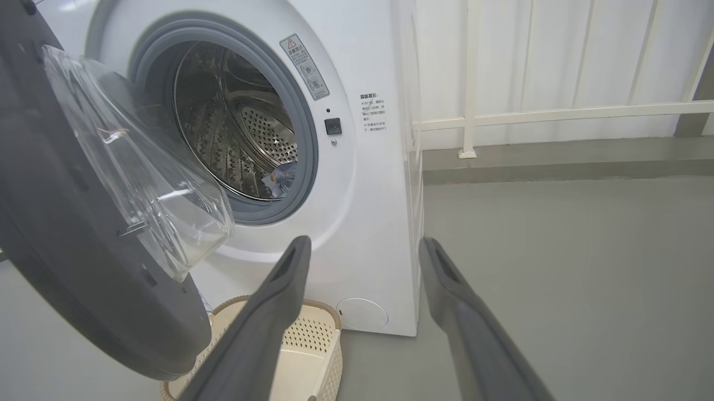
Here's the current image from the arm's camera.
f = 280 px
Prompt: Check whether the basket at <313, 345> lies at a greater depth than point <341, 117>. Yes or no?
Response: yes

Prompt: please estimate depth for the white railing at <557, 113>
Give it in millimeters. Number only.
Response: 1087

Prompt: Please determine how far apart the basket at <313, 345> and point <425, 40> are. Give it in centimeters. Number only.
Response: 117.6

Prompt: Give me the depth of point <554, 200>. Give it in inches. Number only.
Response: 38.4

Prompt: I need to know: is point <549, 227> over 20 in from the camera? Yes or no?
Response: yes

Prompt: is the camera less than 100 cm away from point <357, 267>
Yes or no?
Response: yes

